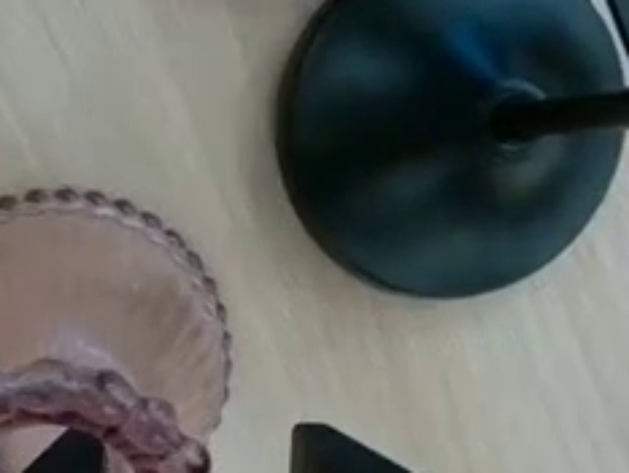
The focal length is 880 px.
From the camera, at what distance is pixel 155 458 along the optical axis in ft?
0.324

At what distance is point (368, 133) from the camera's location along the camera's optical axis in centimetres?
17.3

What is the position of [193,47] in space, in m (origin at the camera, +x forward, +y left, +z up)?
(0.175, 0.024, 0.037)

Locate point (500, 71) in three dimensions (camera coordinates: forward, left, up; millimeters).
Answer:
(170, -32, 29)

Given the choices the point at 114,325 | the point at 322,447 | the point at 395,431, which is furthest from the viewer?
the point at 395,431

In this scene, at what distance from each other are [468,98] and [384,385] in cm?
6.1

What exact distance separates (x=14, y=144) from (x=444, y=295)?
3.57 inches

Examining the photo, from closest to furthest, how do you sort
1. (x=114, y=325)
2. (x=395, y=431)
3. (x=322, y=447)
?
(x=322, y=447), (x=114, y=325), (x=395, y=431)

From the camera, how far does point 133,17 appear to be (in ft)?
0.565

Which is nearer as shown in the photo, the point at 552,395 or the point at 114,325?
the point at 114,325

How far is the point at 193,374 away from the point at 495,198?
0.216ft

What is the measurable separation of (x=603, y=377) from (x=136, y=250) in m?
0.105

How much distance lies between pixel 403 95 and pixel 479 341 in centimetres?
5.7

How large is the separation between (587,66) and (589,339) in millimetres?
58

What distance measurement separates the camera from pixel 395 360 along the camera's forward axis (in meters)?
0.191

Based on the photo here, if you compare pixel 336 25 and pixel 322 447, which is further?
pixel 336 25

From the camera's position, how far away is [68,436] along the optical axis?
9.5 centimetres

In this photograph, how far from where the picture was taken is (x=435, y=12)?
0.563 ft

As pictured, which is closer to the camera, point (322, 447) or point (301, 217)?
point (322, 447)

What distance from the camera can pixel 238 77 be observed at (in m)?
0.178

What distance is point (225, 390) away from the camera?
0.592 feet

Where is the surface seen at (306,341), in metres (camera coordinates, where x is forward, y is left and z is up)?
(0.186, 0.002, -0.022)

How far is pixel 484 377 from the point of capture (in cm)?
19.7
